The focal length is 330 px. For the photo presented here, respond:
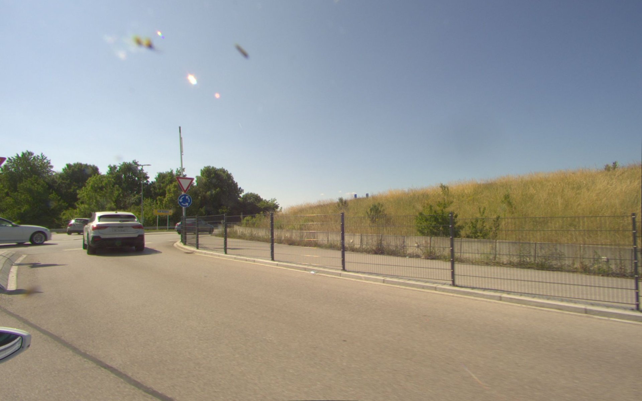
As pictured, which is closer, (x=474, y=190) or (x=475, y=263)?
(x=475, y=263)

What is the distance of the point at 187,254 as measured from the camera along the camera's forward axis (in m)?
11.6

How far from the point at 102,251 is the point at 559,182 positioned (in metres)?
22.9

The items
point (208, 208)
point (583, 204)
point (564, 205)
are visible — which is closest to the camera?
point (583, 204)

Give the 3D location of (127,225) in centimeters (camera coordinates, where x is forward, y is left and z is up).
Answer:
(1217, 719, -65)

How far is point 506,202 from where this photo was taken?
49.8ft

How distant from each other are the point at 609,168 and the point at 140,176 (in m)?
74.7

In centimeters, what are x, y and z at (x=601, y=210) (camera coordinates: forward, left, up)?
(1313, -1118, -14)

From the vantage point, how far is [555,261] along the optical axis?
898 cm

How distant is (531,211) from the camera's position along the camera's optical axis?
580 inches

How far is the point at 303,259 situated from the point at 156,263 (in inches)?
171

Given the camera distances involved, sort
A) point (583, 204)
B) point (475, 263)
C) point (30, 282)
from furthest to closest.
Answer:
point (583, 204) > point (475, 263) > point (30, 282)

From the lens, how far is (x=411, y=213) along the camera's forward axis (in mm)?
18461

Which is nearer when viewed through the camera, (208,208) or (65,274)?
(65,274)

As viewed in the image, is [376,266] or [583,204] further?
[583,204]

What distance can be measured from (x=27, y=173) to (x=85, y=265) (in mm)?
75981

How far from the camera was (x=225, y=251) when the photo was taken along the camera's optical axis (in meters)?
13.0

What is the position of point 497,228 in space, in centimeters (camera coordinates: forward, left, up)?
(1242, -667, -80)

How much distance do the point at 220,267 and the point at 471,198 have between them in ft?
45.4

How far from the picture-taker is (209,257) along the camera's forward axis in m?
10.8

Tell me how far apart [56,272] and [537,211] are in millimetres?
16930

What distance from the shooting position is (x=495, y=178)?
23.2 meters

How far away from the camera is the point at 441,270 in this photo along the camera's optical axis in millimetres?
8718
